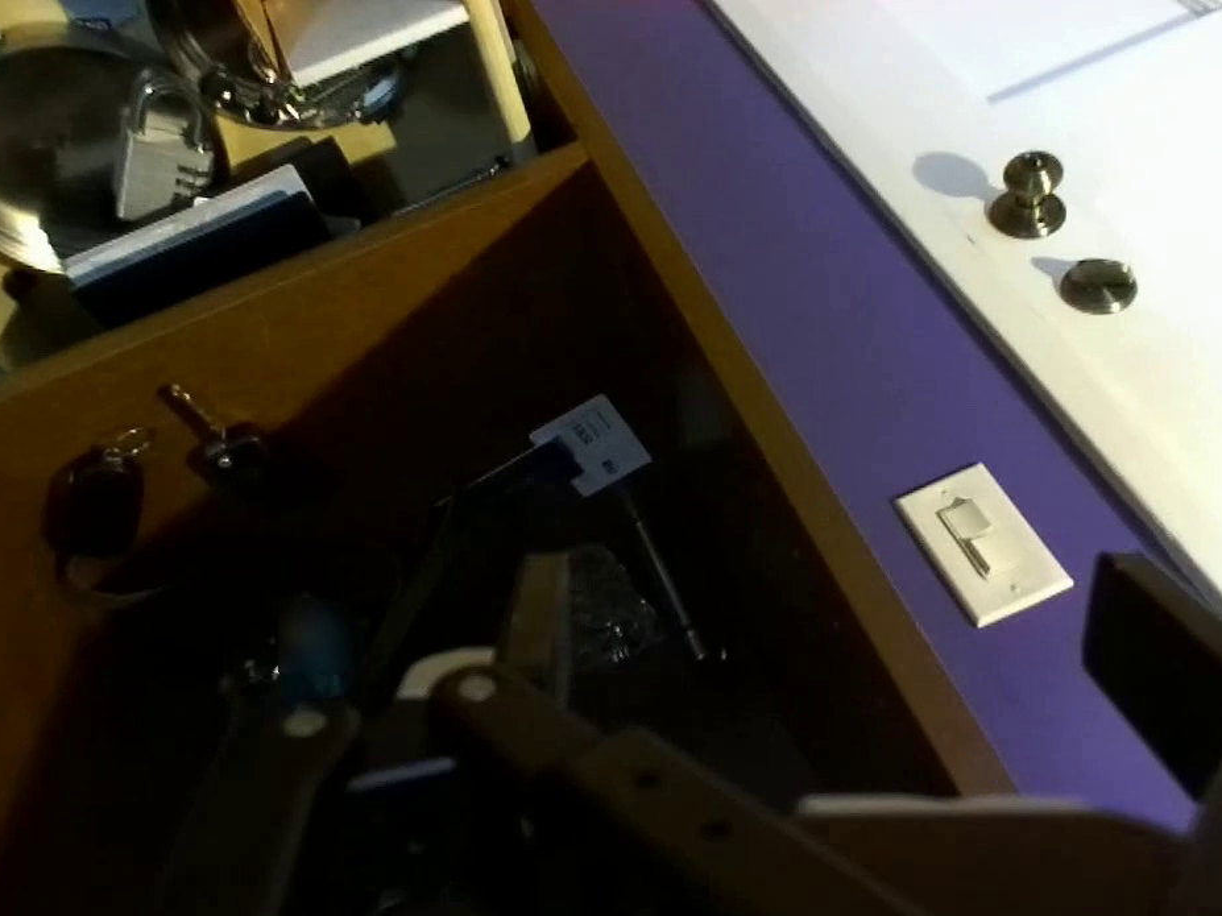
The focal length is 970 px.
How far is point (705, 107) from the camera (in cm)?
108.3
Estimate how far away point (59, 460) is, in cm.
46.8
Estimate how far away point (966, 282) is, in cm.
88.8
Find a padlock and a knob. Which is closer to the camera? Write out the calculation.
Padlock: pixel (161, 173), depth ≈ 48.5 cm
Knob: pixel (1028, 212), depth ≈ 93.3 cm
Depths: 48.5 < 93.3
Closer to the camera: padlock
